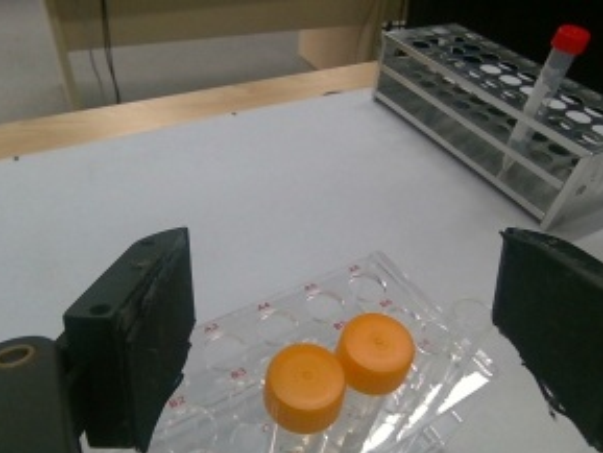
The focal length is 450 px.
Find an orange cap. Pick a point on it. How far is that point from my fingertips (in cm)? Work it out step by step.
Where the fingertips would meet: pixel (338, 258), depth ≈ 11.2 cm
Orange cap: pixel (376, 345), depth ≈ 12.3 cm
Forward = object depth − fingertip depth = 12.3 − 11.2 = 1.1 cm
Right of the fingertips ≈ 1.1 cm
Down from the fingertips ≈ 2.4 cm
Distance = √(forward² + right² + down²) = √(1.1² + 1.1² + 2.4²) = 2.9 cm
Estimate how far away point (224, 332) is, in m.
0.185
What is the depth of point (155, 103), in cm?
50.2
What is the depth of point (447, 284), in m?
0.311
